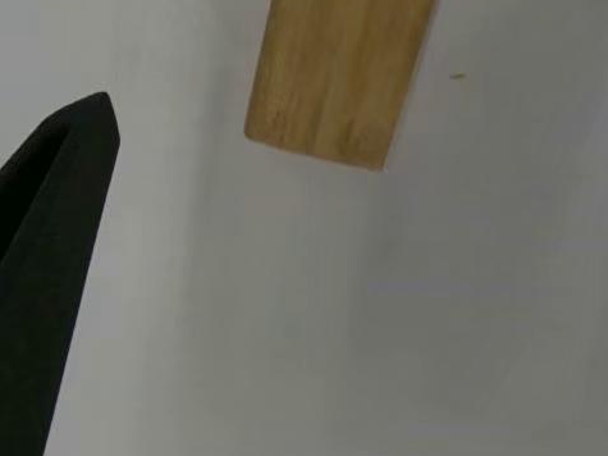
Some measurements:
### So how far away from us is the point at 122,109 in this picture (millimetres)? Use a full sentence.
The z-distance from the camera to the point at 122,109 is 200 millimeters.

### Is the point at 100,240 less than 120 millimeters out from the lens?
nope

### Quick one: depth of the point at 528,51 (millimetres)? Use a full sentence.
Relative to the camera, the point at 528,51 sits at a depth of 181 millimeters.

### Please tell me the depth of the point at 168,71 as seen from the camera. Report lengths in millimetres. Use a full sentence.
Measured from the camera, the point at 168,71 is 194 millimeters away.

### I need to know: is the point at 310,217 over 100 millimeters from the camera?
yep

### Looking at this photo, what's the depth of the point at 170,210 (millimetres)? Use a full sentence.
From where the picture was taken, the point at 170,210 is about 214 millimeters away.

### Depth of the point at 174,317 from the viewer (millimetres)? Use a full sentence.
The camera is separated from the point at 174,317 by 232 millimeters.

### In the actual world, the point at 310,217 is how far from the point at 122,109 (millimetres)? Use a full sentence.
The 3D distance between the point at 310,217 and the point at 122,109 comes to 53 millimeters.

